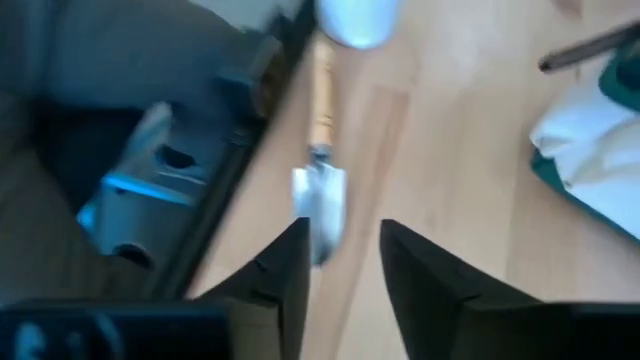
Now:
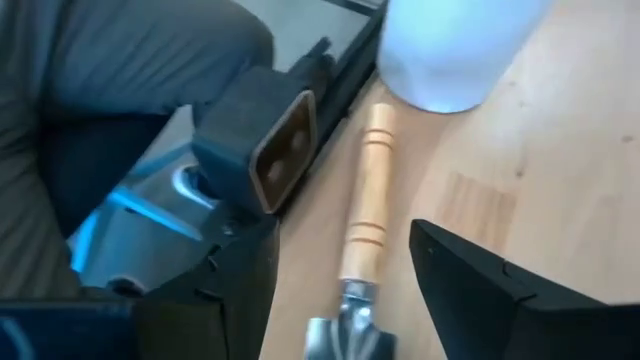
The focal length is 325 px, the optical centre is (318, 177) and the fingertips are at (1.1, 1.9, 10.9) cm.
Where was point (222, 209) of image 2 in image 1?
[232, 121]
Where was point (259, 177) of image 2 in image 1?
[259, 92]
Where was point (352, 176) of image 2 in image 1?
[310, 94]
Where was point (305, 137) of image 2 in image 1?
[279, 71]
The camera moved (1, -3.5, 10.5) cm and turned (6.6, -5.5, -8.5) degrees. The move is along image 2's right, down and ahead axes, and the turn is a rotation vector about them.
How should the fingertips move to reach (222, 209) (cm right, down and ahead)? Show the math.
Same point in image 1: (232, 121)
Lens distortion: small
Corrected for the turn = (232, 121) rotated by (-6.6, 5.5, 8.5) degrees = (272, 150)
Parallax in y = 150 - 209 = -59 px
Pixels from centre = 150 - 177 = -27 px
Depth = (focal length * move down - pixels from centre * move ahead) / parallax = (325 * (-3.5) - (-27) * 10.5) / (-59) = (-1137.5 - (-283.5)) / (-59) = -854 / (-59) = 14.5 cm
Right of the camera = (x - centre x) * depth / focal length = (222 - 318) * 14.5 / 325 = -4.3 cm
Down from the camera = (y - centre y) * depth / focal length = (209 - 177) * 14.5 / 325 = 1.4 cm
From the fingertips = (right, down, depth) - fingertips = (-4.3, 1.4, 14.5) - (1.1, 1.9, 10.9) = (-5.4, -0.5, 3.6) cm
Would the fingertips close on that exact spot? no
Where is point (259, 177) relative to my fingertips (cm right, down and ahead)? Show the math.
Same point in image 1: (259, 92)
Lens distortion: small
Corrected for the turn = (259, 92) rotated by (-6.6, 5.5, 8.5) degrees = (302, 126)
Parallax in y = 126 - 177 = -51 px
Pixels from centre = 126 - 177 = -51 px
Depth = (focal length * move down - pixels from centre * move ahead) / parallax = (325 * (-3.5) - (-51) * 10.5) / (-51) = (-1137.5 - (-535.5)) / (-51) = -602 / (-51) = 11.8 cm
Right of the camera = (x - centre x) * depth / focal length = (259 - 318) * 11.8 / 325 = -2.1 cm
Down from the camera = (y - centre y) * depth / focal length = (177 - 177) * 11.8 / 325 = 0.0 cm
From the fingertips = (right, down, depth) - fingertips = (-2.1, 0.0, 11.8) - (1.1, 1.9, 10.9) = (-3.2, -1.9, 0.9) cm
Would the fingertips close on that exact spot? maybe
